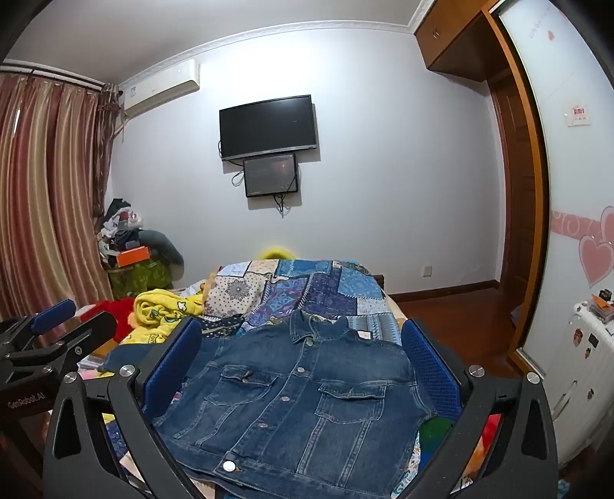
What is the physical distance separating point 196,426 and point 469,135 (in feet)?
7.98

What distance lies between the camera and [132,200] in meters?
1.84

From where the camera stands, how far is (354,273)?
3.493 ft

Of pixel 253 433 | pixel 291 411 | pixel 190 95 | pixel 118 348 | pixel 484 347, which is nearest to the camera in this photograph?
pixel 253 433

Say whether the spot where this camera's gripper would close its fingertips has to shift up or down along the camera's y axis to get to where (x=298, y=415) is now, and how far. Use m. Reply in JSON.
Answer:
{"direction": "down", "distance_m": 0.232}

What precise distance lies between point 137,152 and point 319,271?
6.737 feet

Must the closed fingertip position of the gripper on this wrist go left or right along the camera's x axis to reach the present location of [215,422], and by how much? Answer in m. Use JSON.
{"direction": "left", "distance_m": 0.144}

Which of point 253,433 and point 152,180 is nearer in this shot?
point 253,433

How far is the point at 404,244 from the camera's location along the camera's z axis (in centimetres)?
177.4

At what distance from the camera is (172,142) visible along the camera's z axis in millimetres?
1689

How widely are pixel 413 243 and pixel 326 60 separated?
5.479 feet

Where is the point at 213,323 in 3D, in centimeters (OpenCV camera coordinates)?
(-30.3, 24.9, 78.0)

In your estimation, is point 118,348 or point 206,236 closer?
point 118,348

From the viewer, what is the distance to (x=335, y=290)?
935 mm

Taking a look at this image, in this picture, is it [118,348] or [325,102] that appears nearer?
[118,348]

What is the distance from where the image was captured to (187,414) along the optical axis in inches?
13.33

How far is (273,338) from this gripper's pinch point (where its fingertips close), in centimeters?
52.0

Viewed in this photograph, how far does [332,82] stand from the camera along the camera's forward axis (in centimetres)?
149.0

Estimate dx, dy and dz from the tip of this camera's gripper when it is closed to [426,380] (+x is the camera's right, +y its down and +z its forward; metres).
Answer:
(0.053, 0.018, -0.049)

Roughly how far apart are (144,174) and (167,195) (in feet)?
1.16

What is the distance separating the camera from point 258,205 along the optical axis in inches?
70.11

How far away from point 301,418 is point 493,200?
2308 millimetres

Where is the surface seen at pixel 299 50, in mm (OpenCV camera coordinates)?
(1, -1670, 1425)

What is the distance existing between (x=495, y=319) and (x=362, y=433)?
1.76 m

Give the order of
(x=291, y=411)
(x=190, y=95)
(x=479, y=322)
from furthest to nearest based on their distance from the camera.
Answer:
(x=190, y=95) > (x=479, y=322) > (x=291, y=411)

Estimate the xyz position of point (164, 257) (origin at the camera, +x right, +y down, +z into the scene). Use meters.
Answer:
(-1.178, 0.036, 1.844)

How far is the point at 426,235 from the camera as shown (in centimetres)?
173.8
